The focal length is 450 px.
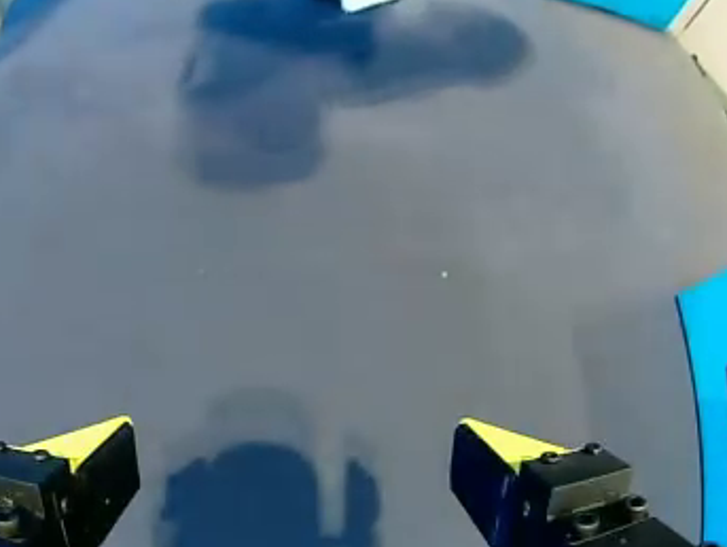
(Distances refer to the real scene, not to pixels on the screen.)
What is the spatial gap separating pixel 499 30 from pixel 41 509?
0.516 metres

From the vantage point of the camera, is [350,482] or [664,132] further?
[664,132]

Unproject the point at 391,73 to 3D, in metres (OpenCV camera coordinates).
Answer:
(0.028, -0.173, 0.360)

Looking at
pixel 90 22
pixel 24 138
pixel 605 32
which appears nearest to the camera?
pixel 24 138

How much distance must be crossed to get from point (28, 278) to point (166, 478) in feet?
0.545

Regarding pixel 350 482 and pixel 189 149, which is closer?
pixel 350 482

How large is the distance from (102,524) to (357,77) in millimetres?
357

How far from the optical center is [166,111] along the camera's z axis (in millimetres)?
307

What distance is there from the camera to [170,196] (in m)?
0.285

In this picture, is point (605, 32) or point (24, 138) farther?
point (605, 32)

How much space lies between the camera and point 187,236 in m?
0.278

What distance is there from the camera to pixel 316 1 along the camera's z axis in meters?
0.379

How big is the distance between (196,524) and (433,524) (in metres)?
0.147

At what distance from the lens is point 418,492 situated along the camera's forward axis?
0.255 metres

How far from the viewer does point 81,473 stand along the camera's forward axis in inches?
2.90

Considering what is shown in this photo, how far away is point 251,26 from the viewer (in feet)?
1.157

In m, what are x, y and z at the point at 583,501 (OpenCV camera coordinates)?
(0.045, 0.044, 0.072)

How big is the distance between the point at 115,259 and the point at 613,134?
0.471m

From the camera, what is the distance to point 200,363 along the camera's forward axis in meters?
0.254

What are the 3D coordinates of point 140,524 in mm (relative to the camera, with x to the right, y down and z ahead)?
(-128, 154, 214)

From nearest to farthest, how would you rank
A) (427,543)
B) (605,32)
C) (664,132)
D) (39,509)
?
(39,509) → (427,543) → (664,132) → (605,32)

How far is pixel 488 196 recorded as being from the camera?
1.103 ft

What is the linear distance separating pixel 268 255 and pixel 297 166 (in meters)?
0.072
